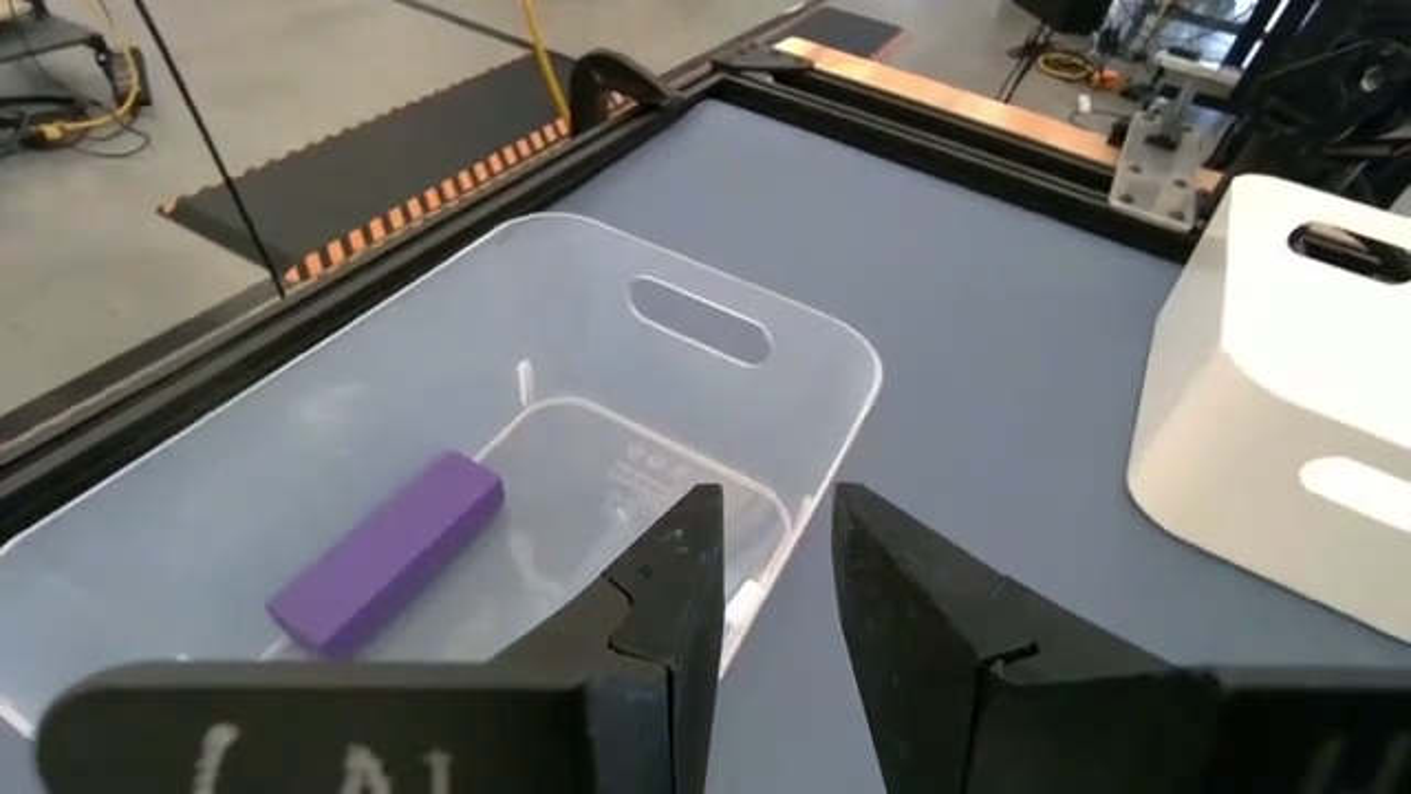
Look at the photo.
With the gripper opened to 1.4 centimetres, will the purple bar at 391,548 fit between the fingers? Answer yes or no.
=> no
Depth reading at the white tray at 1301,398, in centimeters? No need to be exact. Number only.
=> 23
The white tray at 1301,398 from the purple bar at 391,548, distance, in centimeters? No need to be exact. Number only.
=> 29
